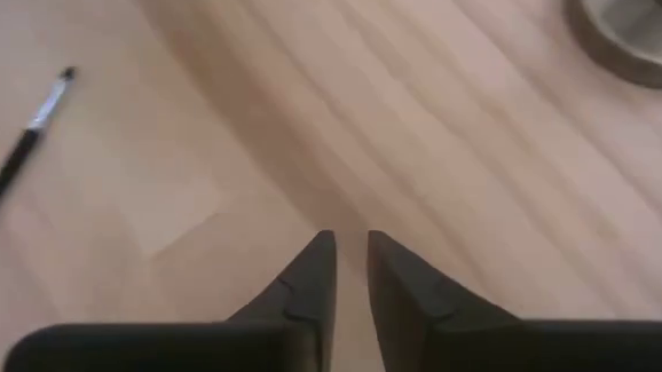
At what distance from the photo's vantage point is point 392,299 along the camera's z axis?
82mm

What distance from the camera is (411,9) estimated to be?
0.206 metres

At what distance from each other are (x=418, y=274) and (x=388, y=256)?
0.033ft

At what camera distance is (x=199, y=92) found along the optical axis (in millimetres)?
190

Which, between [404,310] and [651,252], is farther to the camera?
[651,252]

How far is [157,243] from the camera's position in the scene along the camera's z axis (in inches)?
6.70

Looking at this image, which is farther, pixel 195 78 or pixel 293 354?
pixel 195 78

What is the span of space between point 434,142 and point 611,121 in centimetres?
9.2

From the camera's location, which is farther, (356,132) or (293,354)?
(356,132)

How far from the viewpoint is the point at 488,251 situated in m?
0.174

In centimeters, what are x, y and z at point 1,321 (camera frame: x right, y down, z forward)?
(-14.7, 6.0, 16.0)

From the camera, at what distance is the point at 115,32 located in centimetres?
19.7

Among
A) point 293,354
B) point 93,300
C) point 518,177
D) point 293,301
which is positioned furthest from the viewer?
point 518,177

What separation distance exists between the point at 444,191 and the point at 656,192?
103 millimetres

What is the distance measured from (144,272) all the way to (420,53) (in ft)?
0.577

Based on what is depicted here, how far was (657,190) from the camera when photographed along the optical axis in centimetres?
18.4

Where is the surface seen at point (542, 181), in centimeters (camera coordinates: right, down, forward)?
(10.2, -0.2, 18.3)

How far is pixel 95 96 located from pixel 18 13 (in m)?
0.072

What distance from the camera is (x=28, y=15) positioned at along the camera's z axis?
0.651ft

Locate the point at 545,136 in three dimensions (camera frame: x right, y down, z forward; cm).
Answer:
(10.8, -2.5, 18.9)

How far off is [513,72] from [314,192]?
0.404 feet

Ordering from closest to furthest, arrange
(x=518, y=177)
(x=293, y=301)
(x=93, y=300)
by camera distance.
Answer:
(x=293, y=301) < (x=93, y=300) < (x=518, y=177)

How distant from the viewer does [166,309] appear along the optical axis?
0.163 m
